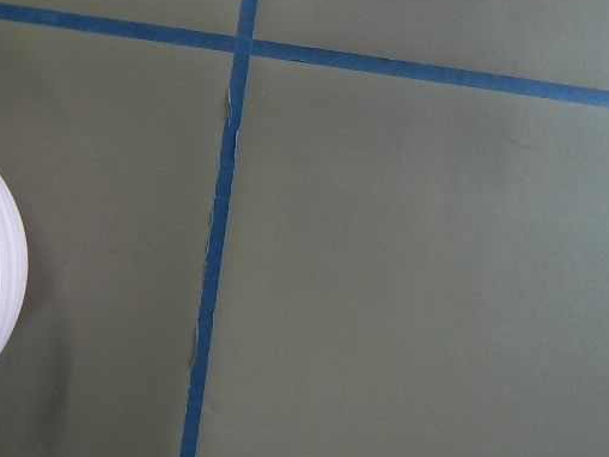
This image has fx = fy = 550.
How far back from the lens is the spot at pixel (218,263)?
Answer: Approximately 35.1 centimetres
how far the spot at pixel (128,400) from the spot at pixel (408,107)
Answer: Approximately 25.6 centimetres
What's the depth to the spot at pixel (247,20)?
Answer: Approximately 34.6 centimetres
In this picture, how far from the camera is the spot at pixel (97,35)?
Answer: Approximately 34.7 centimetres
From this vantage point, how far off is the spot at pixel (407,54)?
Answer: Approximately 34.6 centimetres
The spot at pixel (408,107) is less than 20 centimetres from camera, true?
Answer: No
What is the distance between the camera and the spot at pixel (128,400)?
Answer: Approximately 35.3 centimetres
